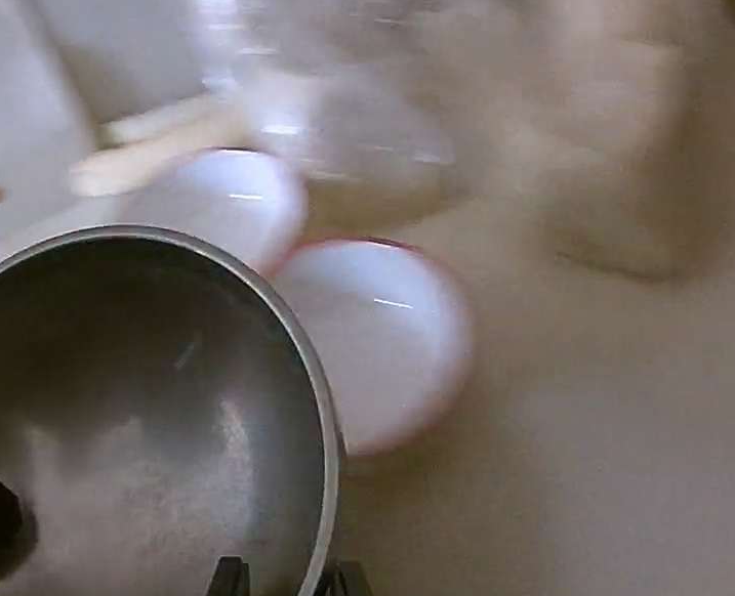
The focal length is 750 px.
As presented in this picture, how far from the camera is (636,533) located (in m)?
0.230

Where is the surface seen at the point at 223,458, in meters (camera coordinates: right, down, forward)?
(-0.030, 0.033, 0.154)

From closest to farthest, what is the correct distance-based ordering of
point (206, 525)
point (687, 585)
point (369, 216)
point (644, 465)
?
point (206, 525)
point (687, 585)
point (644, 465)
point (369, 216)

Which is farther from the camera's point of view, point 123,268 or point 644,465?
point 644,465

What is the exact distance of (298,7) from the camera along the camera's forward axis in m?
0.256

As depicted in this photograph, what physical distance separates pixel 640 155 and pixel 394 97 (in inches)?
4.06

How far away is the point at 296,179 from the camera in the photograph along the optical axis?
1.024ft

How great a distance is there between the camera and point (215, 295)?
0.527 ft

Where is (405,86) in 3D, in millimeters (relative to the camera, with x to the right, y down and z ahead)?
(16, -82, 286)

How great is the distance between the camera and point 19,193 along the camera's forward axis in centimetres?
38.6

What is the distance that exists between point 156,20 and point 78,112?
6.4 cm

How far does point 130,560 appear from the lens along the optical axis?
0.153 m

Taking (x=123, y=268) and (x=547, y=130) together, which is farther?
(x=547, y=130)

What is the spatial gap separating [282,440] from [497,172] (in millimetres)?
171

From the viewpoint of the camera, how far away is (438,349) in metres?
0.259

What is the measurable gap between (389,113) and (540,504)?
0.516 feet

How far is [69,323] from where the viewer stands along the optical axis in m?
0.170

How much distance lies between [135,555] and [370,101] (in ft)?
0.645

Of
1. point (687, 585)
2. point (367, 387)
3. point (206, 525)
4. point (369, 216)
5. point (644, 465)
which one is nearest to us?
point (206, 525)

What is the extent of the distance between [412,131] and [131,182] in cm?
16.3

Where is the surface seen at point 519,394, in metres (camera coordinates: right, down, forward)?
(0.056, 0.034, 0.271)

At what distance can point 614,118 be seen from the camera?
22.7 cm
